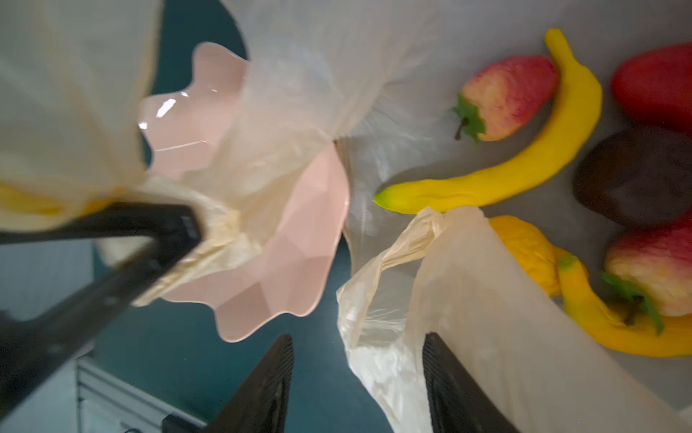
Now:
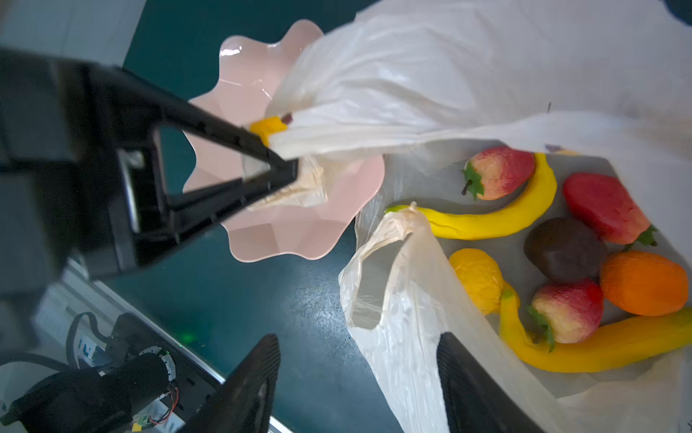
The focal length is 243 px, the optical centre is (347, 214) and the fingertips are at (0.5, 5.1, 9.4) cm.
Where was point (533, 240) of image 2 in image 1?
[585, 178]
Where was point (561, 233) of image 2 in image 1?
[628, 155]
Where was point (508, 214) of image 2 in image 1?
[537, 152]
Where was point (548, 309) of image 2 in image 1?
[638, 271]
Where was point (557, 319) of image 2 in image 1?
[657, 282]
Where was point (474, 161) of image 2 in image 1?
[465, 90]
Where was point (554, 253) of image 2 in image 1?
[624, 187]
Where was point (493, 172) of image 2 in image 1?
[495, 96]
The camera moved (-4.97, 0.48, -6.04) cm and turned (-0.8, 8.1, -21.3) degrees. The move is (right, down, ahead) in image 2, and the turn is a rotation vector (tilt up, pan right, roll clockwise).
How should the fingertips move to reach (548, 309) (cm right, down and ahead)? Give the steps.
Match in image 1: (638, 271)
Lens distortion: small, but non-square pixels can throw off triangulation
Estimated depth: about 25.4 cm
Right of the camera: about 21.0 cm
Down from the camera: about 9.3 cm
Offset = (right, down, depth) - fingertips = (21.0, 9.3, 25.4) - (0.5, 5.1, 9.4) = (20.5, 4.2, 16.0) cm
If I closed now, would that point be between the fingertips? no
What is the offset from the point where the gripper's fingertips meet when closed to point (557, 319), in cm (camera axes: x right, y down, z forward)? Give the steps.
Match in image 1: (657, 282)
Lens distortion: small, but non-square pixels can throw off triangulation
Estimated depth: about 24.9 cm
Right of the camera: about 21.6 cm
Down from the camera: about 10.1 cm
Offset = (right, down, depth) - fingertips = (21.6, 10.1, 24.9) - (0.5, 5.1, 9.4) = (21.1, 5.0, 15.5) cm
If I closed now, would that point be between the fingertips? no
